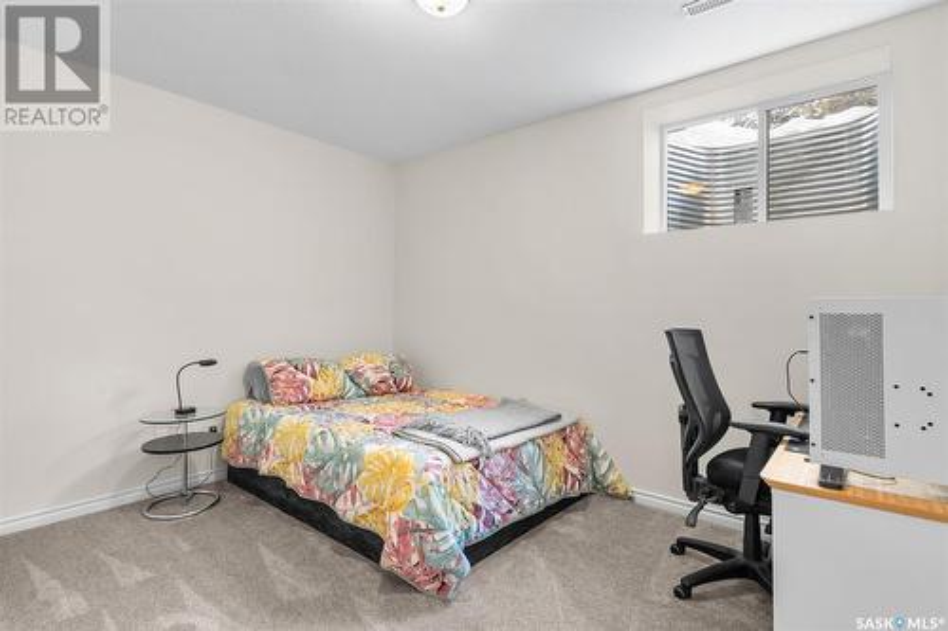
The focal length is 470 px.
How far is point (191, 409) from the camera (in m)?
2.910
